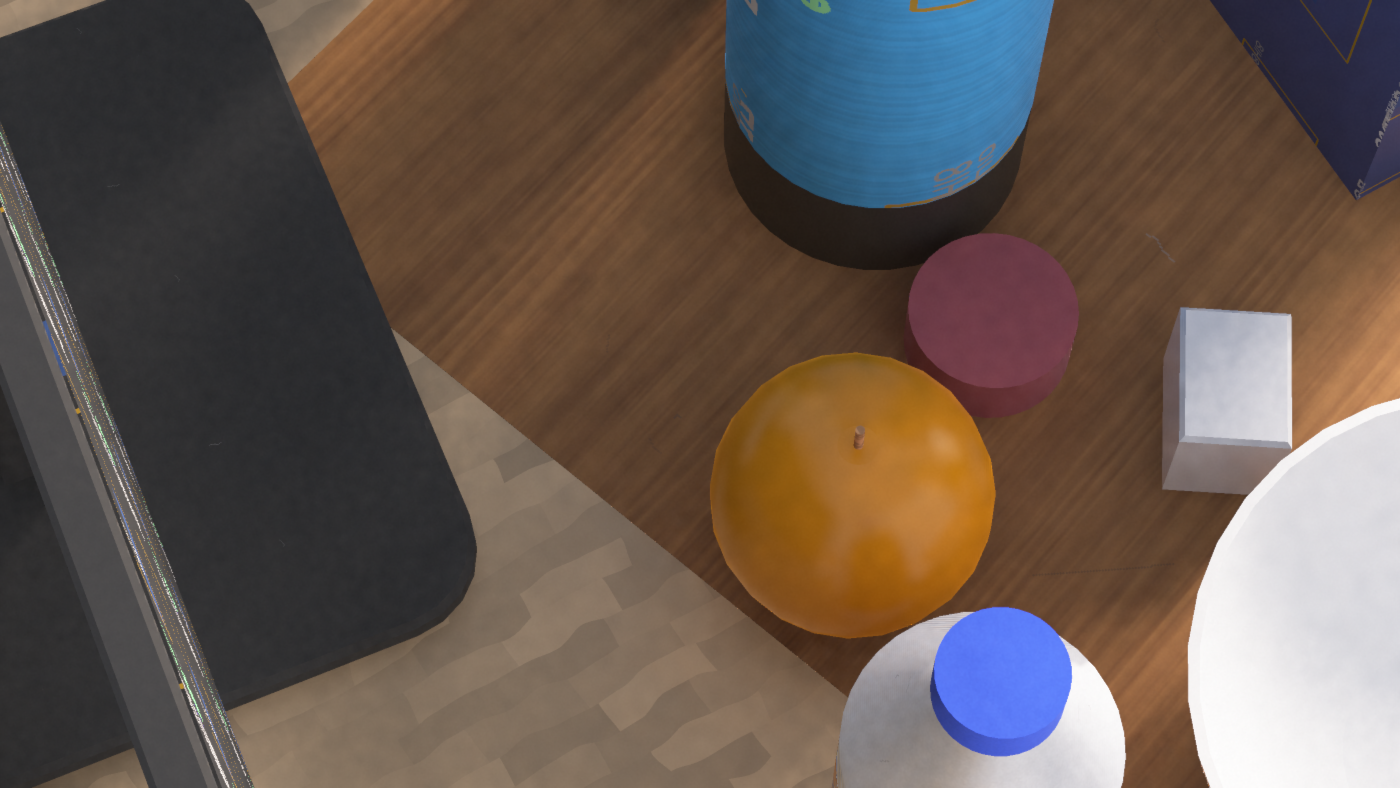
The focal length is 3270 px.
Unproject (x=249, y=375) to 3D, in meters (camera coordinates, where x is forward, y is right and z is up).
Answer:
(0.920, -0.127, 0.005)

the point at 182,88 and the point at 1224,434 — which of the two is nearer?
the point at 1224,434

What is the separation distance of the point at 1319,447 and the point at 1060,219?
12.9 centimetres

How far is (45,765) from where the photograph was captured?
87.5 centimetres

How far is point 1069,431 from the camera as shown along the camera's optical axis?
3.034 feet

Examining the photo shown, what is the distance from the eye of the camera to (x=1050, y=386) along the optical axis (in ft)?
3.027

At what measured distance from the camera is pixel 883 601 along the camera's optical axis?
85.2 cm

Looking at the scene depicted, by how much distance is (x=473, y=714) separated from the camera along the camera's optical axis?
35.09 inches

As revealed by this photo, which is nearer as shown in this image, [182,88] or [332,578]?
[332,578]

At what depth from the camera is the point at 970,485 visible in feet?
2.808

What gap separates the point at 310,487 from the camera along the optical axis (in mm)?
907

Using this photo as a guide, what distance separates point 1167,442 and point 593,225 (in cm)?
17.7

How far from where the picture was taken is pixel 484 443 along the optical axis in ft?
3.028

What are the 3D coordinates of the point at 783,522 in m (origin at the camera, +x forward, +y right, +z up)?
(0.847, 0.022, -0.033)

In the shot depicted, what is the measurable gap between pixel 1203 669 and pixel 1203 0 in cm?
23.5

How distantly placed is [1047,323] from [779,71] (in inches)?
4.48

